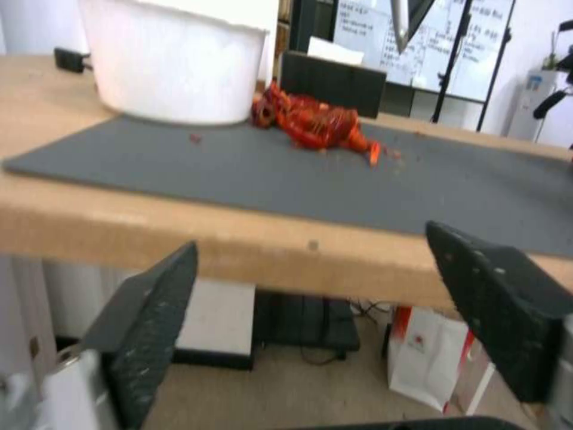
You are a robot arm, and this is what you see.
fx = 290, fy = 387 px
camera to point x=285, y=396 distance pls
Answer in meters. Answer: Looks like 1.068 meters.
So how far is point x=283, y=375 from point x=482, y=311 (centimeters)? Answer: About 113.5 centimeters, straight-line.
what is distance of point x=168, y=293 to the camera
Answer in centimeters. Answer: The depth is 9.7 centimeters.
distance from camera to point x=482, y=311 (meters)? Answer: Approximately 0.086 meters.
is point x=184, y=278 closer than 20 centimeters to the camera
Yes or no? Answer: Yes
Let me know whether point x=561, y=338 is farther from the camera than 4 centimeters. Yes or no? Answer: Yes
